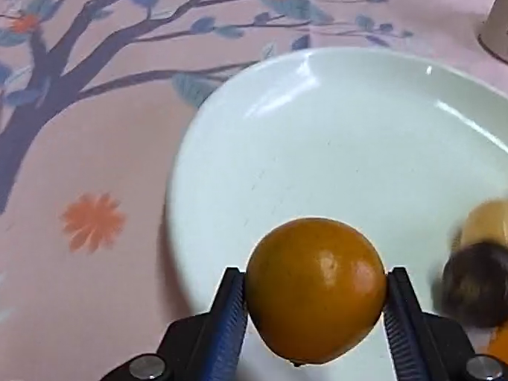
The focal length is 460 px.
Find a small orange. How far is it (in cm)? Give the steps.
Pixel: (313, 275)
Edge pixels: (277, 227), (352, 347)
Apparent size = sqrt((352 - 277)^2 + (347 - 227)^2) = 142 px
True size ≈ 3.5 cm
Depth = focal length * true size / apparent size = 460 * 3.5 / 142 = 11.3 cm
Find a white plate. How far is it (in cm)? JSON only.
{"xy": [392, 144], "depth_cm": 27.7}
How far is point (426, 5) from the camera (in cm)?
45.5
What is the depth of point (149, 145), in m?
0.24
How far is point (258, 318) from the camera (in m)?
0.11
